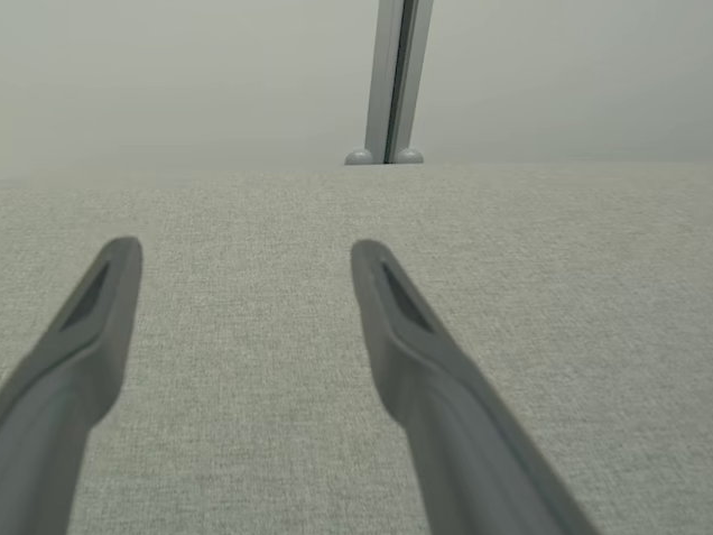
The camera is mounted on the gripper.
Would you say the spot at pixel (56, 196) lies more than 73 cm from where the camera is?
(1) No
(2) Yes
(1)
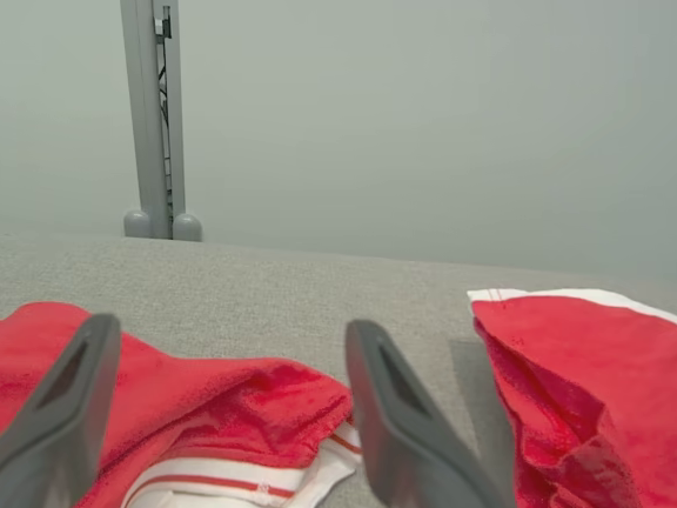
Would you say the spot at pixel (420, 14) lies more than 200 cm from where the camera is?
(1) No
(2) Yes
(1)
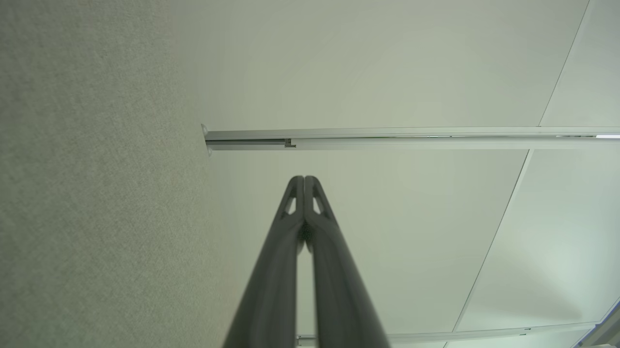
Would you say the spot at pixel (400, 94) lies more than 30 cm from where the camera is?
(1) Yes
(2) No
(1)
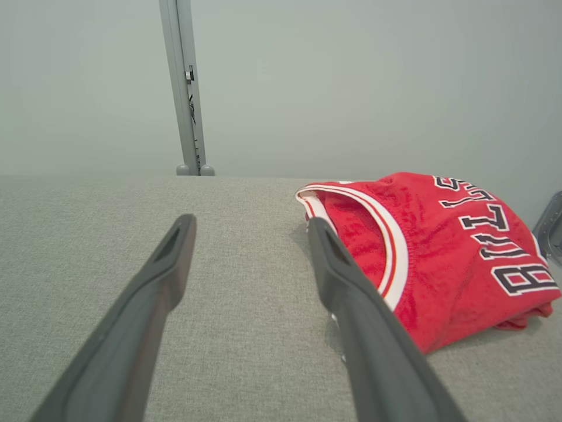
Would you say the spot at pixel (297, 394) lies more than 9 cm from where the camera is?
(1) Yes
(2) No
(1)
